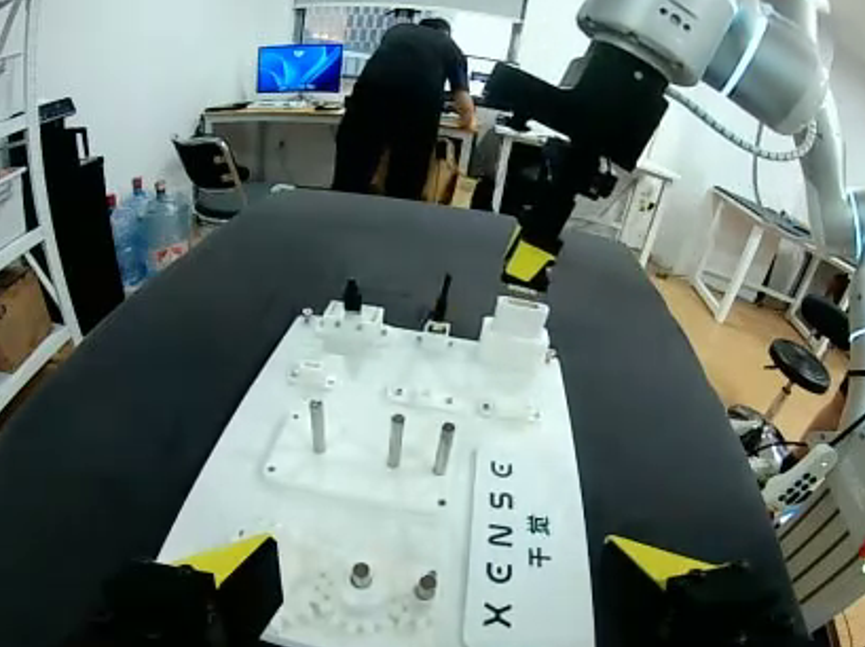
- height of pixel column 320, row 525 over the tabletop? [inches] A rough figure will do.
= 0
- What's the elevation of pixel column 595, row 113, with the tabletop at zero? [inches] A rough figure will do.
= 9
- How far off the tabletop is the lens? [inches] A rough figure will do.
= 9
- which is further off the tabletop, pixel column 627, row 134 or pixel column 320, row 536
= pixel column 627, row 134
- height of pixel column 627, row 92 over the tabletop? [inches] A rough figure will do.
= 10
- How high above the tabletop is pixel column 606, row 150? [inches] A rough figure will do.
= 8
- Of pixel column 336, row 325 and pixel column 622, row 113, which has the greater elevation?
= pixel column 622, row 113
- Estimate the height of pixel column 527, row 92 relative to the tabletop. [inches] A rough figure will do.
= 9
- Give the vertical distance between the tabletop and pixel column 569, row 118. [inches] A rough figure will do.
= 9
